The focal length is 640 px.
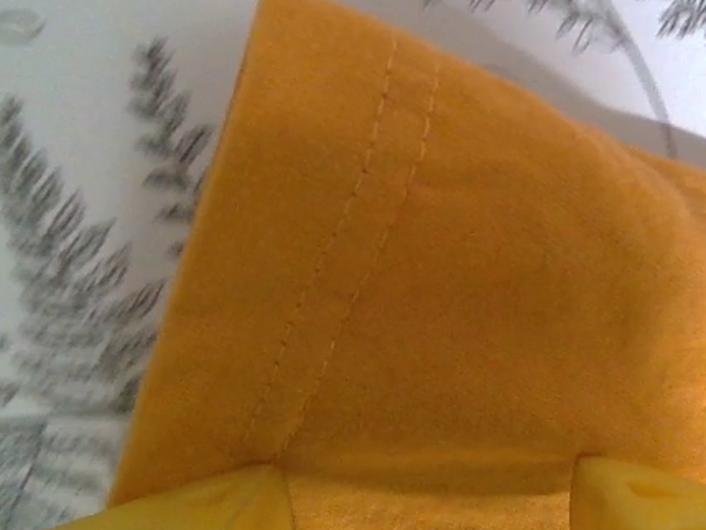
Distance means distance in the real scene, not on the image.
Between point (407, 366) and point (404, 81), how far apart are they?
0.04 metres

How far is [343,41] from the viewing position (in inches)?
3.33

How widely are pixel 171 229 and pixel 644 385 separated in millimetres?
76

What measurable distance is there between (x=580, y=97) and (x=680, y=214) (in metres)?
0.02

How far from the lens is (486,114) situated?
0.09 metres

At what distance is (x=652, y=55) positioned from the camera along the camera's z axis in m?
0.10

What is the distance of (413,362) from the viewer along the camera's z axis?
0.09 meters

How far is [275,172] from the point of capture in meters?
0.09

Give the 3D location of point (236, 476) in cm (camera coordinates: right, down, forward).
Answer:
(-1.5, 2.8, 8.7)

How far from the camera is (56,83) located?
0.09 metres

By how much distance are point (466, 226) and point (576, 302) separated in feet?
0.07

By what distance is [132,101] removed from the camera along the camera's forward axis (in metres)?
0.09

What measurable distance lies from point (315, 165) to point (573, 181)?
3.7cm

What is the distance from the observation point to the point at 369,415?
0.09m

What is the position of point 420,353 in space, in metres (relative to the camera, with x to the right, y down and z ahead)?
(0.010, 0.013, 0.092)

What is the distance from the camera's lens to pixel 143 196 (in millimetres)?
91

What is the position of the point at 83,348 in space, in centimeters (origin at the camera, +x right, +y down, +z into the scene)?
(-3.7, 1.1, 9.2)

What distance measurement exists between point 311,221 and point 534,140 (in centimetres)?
3.3
